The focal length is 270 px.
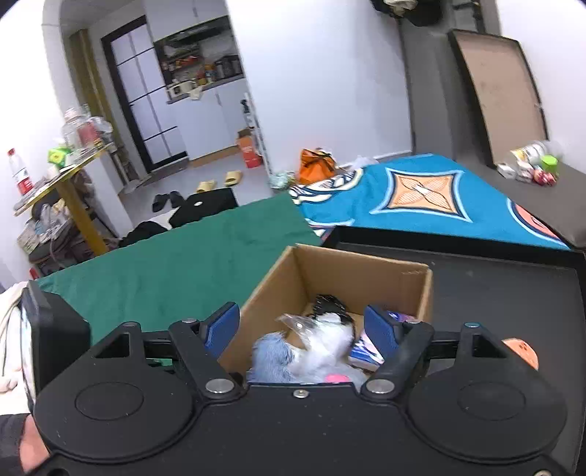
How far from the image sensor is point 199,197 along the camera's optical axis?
4.179 feet

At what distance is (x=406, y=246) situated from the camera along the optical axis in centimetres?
37.2

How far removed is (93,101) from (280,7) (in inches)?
93.83

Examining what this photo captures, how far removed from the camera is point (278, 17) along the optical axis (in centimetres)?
101.4

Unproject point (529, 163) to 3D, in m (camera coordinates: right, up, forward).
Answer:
(0.578, 0.197, 0.490)

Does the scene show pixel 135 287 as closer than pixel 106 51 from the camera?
Yes

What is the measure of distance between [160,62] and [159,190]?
140.5 cm

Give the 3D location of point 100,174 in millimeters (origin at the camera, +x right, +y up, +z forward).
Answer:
(-1271, 425, 1357)

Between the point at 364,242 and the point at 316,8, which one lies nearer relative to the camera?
the point at 364,242

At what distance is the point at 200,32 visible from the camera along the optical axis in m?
1.878

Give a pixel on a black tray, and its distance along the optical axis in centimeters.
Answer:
[494, 278], 28.6 centimeters

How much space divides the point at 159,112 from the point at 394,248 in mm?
3015

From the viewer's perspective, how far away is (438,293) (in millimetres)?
300

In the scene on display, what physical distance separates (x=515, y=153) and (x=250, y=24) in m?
1.265

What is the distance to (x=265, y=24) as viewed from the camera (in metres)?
1.029

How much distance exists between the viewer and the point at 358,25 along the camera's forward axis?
1076mm

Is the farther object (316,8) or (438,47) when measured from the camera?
(316,8)

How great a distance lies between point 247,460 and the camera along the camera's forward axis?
0.116 feet
